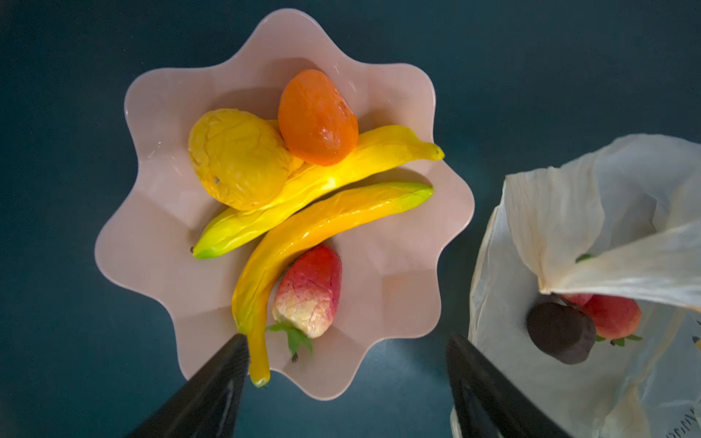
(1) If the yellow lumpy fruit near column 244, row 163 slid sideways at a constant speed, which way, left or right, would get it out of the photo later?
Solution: right
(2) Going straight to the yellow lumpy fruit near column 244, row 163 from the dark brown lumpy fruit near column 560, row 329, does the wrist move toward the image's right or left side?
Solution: left
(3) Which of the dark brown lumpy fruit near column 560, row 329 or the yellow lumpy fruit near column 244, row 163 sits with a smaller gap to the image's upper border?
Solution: the yellow lumpy fruit
